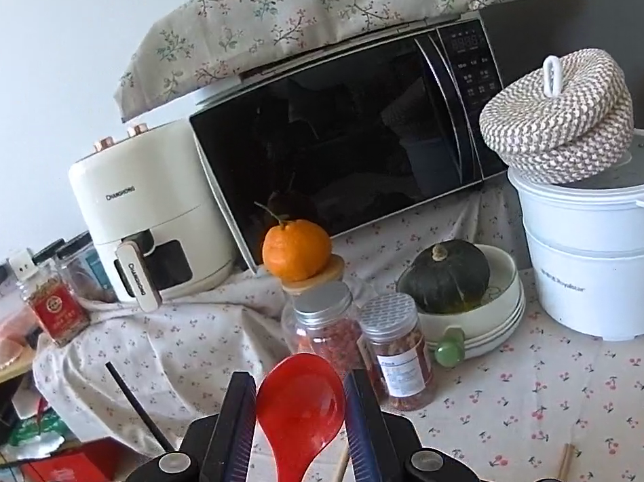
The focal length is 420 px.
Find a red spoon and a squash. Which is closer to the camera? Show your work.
Red spoon: at (300, 398), depth: about 11.9 cm
Squash: at (297, 248), depth: about 47.9 cm
Compare the depths: 11.9 < 47.9
Closer to the camera: red spoon
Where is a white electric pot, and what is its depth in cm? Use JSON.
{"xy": [617, 254], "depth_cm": 31.3}
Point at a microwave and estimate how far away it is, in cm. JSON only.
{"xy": [346, 135], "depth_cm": 55.1}
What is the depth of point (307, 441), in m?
0.116
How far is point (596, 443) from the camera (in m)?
0.286
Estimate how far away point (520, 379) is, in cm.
39.3
